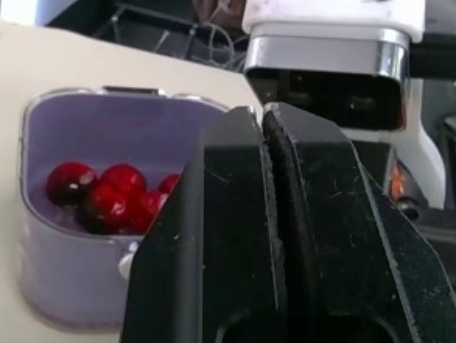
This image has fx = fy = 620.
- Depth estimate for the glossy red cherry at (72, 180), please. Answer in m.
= 0.379
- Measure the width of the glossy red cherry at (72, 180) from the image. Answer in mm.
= 26
